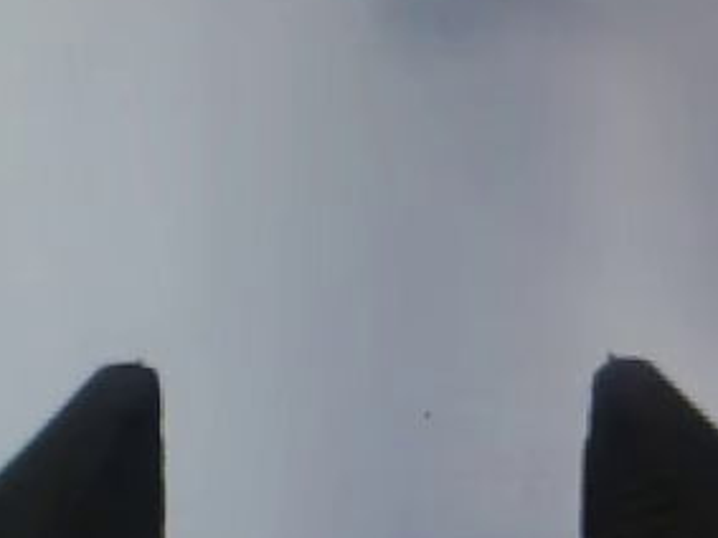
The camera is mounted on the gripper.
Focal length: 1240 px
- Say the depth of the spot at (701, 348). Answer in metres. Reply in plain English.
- From the lens, the spot at (701, 348) is about 0.32 m away.
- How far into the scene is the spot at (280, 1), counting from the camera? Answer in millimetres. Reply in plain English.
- The range from the camera to the spot at (280, 1) is 282 mm.
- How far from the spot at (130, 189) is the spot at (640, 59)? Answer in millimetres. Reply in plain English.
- The segment joining the spot at (640, 59) and the spot at (130, 189) has a length of 127 mm.
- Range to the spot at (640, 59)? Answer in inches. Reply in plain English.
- The distance between the lens and the spot at (640, 59) is 12 in.
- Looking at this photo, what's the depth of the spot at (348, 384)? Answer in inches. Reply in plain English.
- Along the camera's viewing axis, the spot at (348, 384) is 12 in out.
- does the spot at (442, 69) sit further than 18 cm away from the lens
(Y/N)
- Y
